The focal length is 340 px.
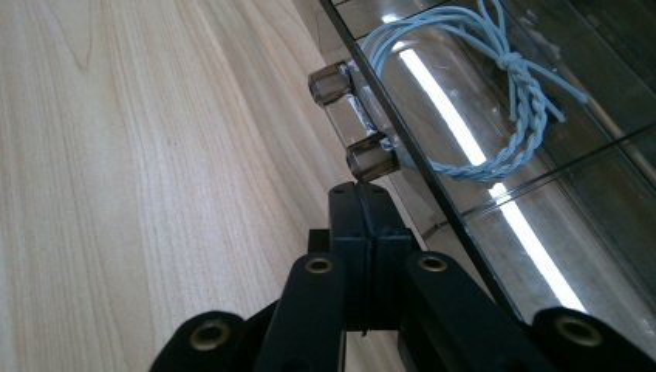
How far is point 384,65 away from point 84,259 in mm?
145

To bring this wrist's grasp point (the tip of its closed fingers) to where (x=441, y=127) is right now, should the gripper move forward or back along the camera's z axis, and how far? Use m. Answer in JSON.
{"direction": "forward", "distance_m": 0.030}

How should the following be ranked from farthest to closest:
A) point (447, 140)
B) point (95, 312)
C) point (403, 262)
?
point (447, 140), point (95, 312), point (403, 262)

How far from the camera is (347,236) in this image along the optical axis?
7.5 centimetres

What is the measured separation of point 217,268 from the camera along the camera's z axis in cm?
12.2

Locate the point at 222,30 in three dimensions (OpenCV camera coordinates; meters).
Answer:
(-0.051, -0.075, 0.162)

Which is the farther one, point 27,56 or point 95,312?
point 27,56

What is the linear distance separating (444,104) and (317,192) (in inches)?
2.68

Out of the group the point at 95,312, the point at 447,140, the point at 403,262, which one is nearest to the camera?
the point at 403,262

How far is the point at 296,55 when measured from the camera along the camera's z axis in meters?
0.156

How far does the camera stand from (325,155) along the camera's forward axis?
138 mm

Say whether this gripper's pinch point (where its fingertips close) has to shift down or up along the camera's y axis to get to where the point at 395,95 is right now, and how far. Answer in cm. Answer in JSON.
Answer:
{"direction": "up", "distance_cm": 4.6}

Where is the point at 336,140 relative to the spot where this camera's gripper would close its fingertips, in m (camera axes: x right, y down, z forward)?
(-0.005, -0.025, 0.028)

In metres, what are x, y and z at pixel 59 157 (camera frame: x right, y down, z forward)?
(-0.112, -0.012, 0.139)

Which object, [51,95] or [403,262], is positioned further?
[51,95]

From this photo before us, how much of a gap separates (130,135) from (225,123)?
0.040 m

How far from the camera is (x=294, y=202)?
0.430 ft

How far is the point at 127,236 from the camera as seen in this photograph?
127mm

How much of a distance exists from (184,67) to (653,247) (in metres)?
0.202

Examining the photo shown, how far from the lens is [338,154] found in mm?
138

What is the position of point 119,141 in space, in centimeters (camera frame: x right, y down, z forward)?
(-8.8, -1.8, 14.1)

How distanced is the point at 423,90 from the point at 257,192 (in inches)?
3.33

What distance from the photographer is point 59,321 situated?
0.116 meters

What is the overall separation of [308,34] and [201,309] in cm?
12.8

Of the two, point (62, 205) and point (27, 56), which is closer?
point (62, 205)

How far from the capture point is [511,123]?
0.468ft

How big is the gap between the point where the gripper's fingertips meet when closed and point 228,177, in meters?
0.054
